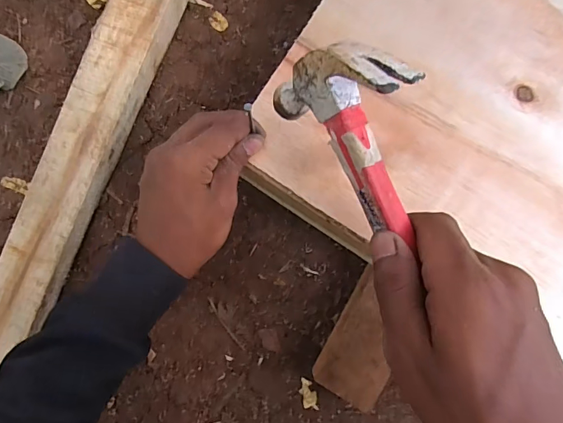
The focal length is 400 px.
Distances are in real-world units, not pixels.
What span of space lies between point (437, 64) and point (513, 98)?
0.065 m

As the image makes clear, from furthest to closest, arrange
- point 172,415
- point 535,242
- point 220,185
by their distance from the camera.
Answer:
1. point 172,415
2. point 535,242
3. point 220,185

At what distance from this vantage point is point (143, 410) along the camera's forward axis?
16.10 inches

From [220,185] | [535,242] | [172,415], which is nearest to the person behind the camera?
[220,185]

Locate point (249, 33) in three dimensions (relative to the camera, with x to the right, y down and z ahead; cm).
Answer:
(-3.5, -18.7, 42.4)

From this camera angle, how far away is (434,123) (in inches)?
13.14

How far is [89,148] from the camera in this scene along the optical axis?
1.207 ft

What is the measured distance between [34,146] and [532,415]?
46.1 cm

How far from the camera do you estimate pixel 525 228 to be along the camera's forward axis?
1.074 feet

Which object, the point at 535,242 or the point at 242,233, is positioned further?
the point at 242,233

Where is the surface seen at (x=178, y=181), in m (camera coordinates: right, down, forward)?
(-0.070, -0.020, 0.265)

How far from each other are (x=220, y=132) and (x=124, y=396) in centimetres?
30.5

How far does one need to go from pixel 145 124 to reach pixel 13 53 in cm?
16.5

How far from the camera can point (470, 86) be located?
1.117ft

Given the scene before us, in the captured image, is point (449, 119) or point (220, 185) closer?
point (220, 185)

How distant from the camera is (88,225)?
0.398m

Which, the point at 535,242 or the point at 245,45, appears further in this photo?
the point at 245,45

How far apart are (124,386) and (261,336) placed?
0.504 feet

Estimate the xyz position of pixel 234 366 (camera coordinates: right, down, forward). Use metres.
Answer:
(-0.050, 0.159, 0.413)

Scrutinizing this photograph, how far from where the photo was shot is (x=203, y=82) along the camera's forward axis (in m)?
0.419

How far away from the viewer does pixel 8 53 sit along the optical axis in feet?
1.337

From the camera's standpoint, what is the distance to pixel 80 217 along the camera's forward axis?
1.229ft

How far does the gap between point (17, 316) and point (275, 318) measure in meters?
0.250
